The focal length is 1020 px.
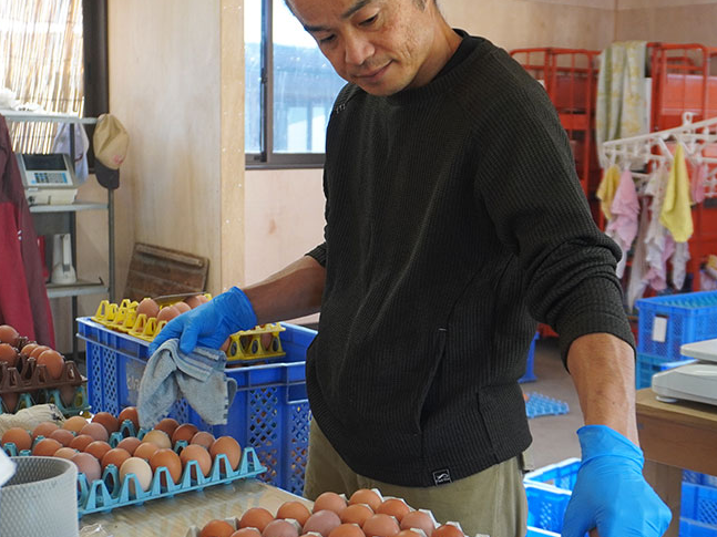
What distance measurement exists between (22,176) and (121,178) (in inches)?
31.6

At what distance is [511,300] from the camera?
159cm

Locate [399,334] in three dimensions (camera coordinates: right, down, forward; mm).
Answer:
(66, 106, 1625)

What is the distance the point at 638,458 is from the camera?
1.26 meters

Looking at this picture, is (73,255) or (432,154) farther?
(73,255)

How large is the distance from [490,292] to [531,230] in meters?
0.18

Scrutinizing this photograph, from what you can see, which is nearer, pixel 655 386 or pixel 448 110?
pixel 448 110

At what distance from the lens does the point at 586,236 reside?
1.40m

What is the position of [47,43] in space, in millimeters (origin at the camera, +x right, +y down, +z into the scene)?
(-1787, -1291, 5892)

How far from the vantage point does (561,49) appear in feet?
24.6

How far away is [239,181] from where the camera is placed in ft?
16.7

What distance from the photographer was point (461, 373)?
161 centimetres

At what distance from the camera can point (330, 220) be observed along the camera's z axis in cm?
191

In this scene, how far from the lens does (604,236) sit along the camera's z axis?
1420 millimetres

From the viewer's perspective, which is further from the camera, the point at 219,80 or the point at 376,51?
the point at 219,80

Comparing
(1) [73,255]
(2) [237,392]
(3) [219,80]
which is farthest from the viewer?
(1) [73,255]

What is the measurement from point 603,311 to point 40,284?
422 cm

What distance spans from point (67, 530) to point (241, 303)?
1.00 metres

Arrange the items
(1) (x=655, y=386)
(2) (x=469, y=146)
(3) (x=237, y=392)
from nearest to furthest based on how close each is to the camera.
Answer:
(2) (x=469, y=146)
(3) (x=237, y=392)
(1) (x=655, y=386)

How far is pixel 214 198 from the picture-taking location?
5.09 metres

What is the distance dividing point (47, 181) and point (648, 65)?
4017 millimetres

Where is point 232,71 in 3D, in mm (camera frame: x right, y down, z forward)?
(-611, -954, 4945)

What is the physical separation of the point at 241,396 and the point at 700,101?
219 inches
